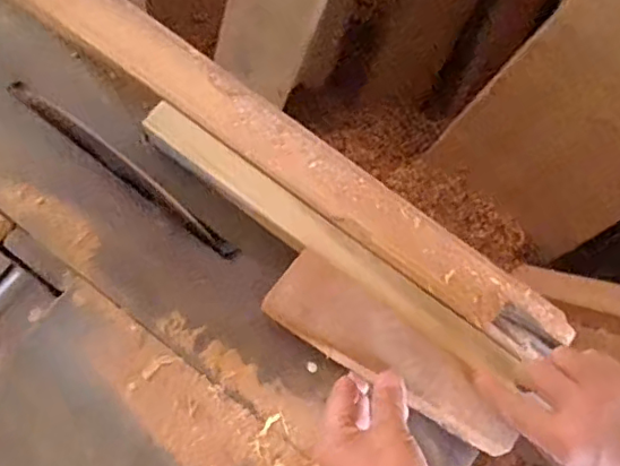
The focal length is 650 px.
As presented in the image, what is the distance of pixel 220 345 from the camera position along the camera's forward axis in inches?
22.68

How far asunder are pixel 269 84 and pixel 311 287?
0.77 m

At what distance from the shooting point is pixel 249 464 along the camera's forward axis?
55.4cm

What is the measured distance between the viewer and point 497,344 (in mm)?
541

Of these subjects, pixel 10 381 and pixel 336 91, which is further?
pixel 336 91

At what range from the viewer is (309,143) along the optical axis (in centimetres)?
58.3

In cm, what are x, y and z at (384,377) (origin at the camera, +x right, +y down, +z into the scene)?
(5.9, 11.5, 51.9)

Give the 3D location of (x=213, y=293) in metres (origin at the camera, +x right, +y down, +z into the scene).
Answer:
(-0.089, 0.055, 0.591)

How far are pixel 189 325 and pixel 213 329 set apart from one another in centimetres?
2.2

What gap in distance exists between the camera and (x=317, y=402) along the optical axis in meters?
0.56

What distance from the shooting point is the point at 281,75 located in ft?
3.97

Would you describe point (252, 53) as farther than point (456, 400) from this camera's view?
Yes

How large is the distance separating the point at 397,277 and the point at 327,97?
74.2cm

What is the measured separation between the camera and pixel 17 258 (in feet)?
1.97

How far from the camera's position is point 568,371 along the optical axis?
46.9cm

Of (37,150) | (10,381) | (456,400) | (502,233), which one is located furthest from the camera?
(502,233)

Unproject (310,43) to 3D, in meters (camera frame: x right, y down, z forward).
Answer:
(0.001, -0.335, 1.143)

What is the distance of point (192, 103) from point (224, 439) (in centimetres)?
30.1

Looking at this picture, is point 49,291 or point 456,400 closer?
point 456,400

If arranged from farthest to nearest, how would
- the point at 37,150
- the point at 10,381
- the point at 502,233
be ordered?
the point at 502,233
the point at 37,150
the point at 10,381

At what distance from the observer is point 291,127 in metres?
0.59

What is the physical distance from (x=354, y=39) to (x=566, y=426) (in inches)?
34.96

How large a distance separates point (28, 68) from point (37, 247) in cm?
18.8
